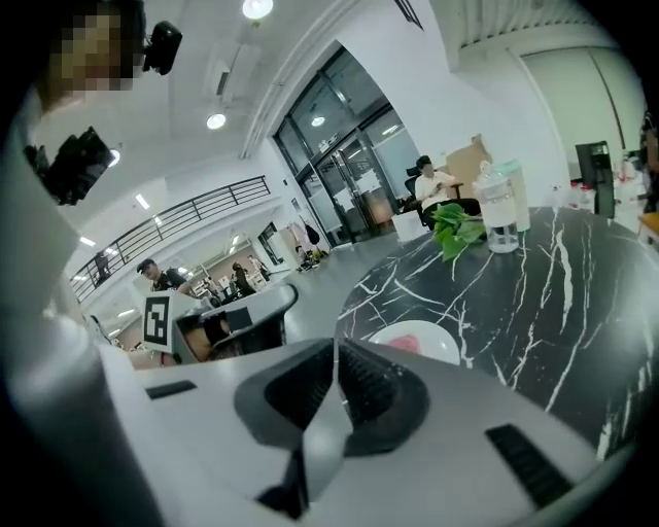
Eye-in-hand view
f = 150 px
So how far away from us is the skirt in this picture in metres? No skirt in this image.
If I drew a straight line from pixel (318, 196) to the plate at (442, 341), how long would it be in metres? 4.54 metres.
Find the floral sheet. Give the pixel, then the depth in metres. Not in frame.
